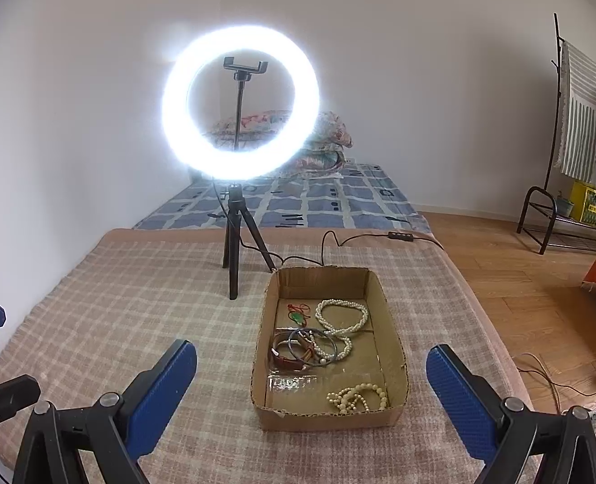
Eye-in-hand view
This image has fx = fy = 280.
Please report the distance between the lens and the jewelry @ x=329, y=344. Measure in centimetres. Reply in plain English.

Roughly 38.8 cm.

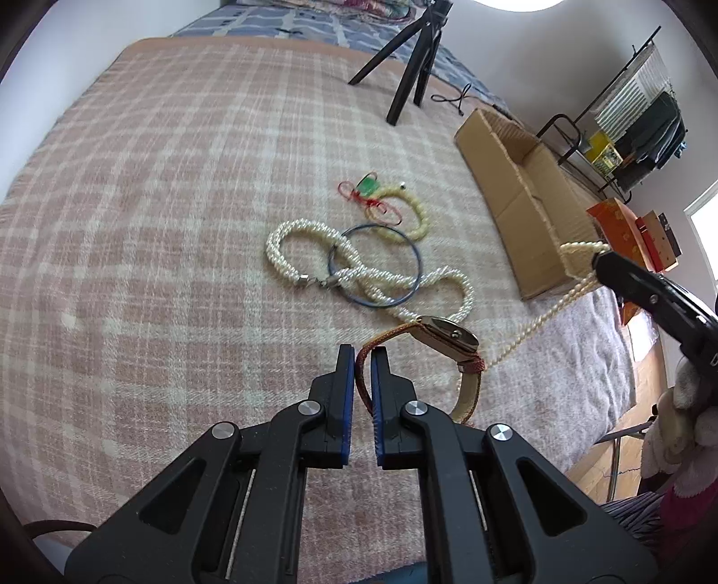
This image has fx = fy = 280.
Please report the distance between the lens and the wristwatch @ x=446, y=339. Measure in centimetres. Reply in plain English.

Roughly 11.6 cm.

